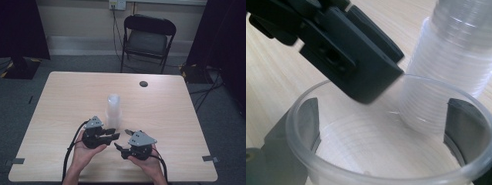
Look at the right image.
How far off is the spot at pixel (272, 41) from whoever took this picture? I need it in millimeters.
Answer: ~294 millimeters.
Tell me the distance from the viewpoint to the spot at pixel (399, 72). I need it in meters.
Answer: ~0.075 meters.
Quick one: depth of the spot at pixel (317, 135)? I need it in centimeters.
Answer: ~12.7 centimeters.
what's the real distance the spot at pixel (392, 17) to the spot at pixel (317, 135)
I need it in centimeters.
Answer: ~34.5 centimeters.
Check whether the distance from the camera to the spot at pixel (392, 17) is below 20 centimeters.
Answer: No.
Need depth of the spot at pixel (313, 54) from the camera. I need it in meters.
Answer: ~0.090 meters.
